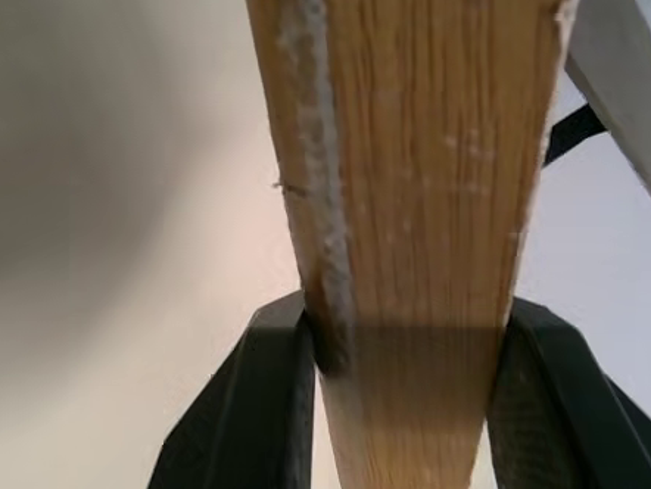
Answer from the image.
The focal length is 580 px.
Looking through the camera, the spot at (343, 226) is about 2.7 inches away.
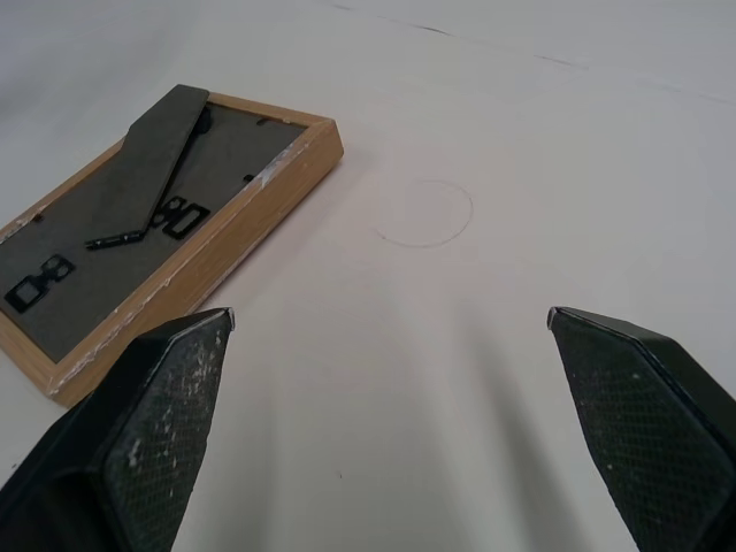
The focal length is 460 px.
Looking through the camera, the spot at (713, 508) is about 2.3 inches away.
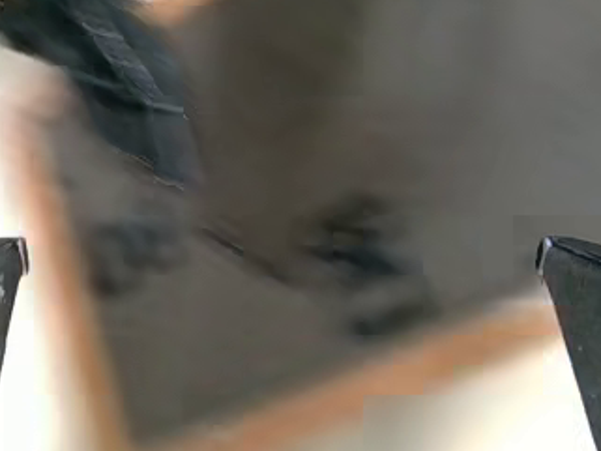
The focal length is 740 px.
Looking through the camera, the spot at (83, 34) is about 6.9 inches away.
